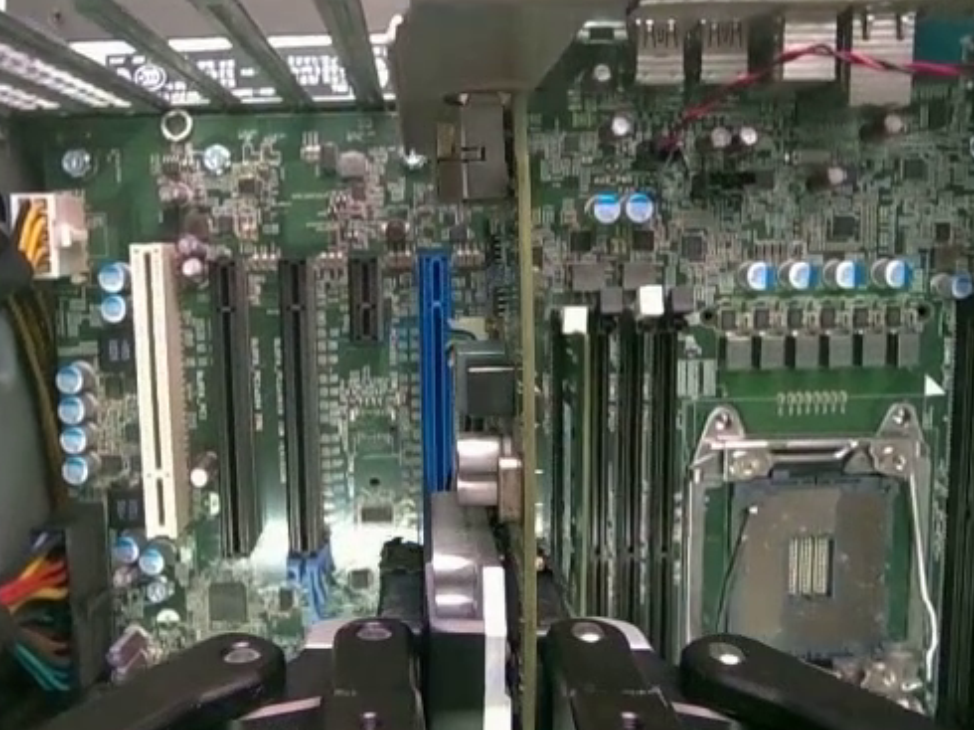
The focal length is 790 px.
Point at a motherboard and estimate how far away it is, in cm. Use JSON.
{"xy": [346, 195], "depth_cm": 23.3}
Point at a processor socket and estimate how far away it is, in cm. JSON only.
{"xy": [813, 553], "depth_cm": 24.2}
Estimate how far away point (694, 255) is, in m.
0.233
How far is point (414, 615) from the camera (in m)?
0.118
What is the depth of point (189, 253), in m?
0.224
